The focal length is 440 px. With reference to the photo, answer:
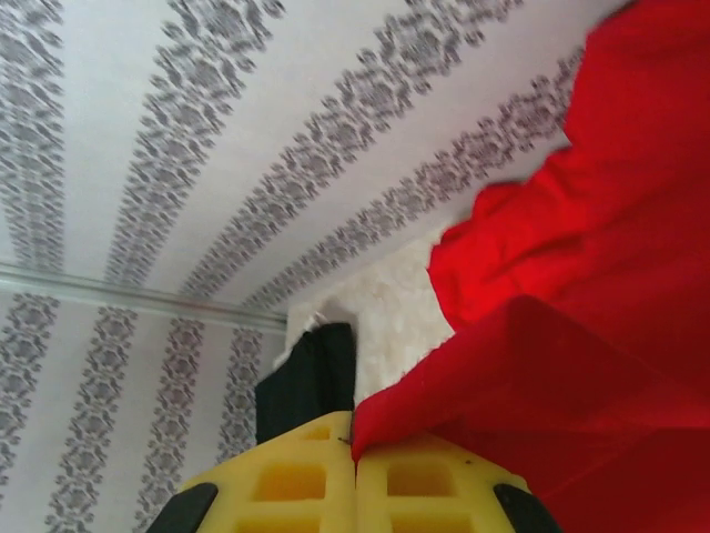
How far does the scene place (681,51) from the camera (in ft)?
0.897

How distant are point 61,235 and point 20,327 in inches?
9.33

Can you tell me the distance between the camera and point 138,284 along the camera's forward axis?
0.854 metres

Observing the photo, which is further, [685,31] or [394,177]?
[394,177]

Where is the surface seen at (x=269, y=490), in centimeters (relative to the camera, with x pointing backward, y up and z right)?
(-7.0, -3.5, -1.4)

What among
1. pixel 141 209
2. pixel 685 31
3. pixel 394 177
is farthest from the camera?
pixel 141 209

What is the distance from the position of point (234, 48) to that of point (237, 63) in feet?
0.052

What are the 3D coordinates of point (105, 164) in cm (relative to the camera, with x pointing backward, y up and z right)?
(-48.6, 11.9, -28.0)

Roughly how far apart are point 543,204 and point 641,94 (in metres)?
0.144

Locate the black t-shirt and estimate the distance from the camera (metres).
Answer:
(310,376), 0.693 metres

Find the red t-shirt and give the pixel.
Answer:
(577, 277)

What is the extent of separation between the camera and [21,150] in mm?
464

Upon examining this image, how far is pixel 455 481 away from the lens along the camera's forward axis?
6.6 cm

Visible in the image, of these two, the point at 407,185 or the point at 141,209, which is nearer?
the point at 407,185

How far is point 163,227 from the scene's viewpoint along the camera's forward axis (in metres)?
0.625

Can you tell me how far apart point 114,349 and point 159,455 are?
8.67 inches

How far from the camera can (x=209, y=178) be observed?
50.6cm

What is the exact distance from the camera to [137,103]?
0.395 metres

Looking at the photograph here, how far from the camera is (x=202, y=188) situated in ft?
1.729
